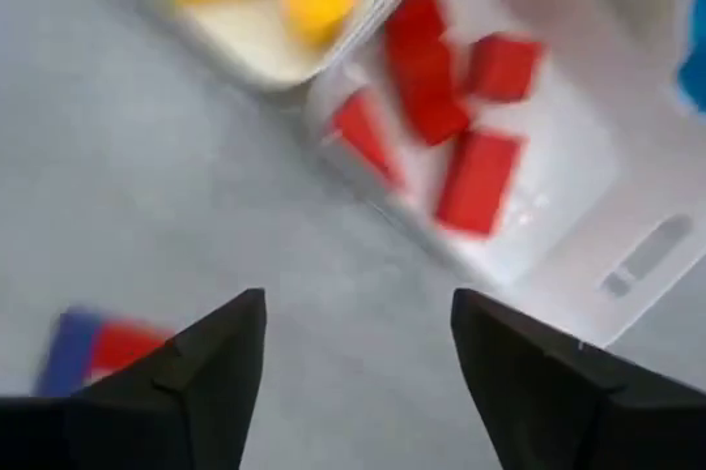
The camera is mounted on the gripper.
how much further forward from the fingertips to the red bin @ (636, 248)
Give it in inches. Round it. Approx. 5 inches.
Give me the side offset to the red bin @ (636, 248), measured from the fingertips. Give it in inches. Round it. Something like 6 inches to the right.
